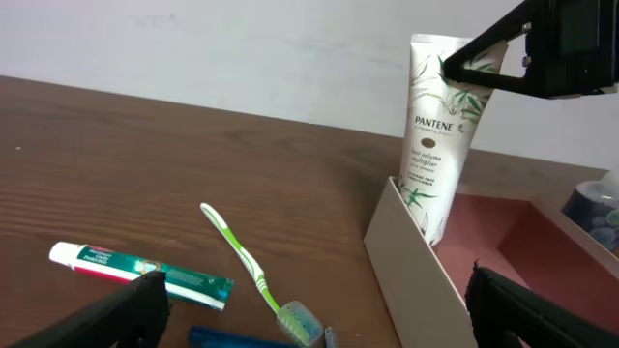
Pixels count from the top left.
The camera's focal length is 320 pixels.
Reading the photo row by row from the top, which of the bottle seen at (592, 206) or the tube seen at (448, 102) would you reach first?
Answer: the tube
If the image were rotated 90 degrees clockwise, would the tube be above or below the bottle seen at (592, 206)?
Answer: above
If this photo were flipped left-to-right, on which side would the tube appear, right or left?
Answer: left
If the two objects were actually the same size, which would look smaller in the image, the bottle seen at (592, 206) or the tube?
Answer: the bottle
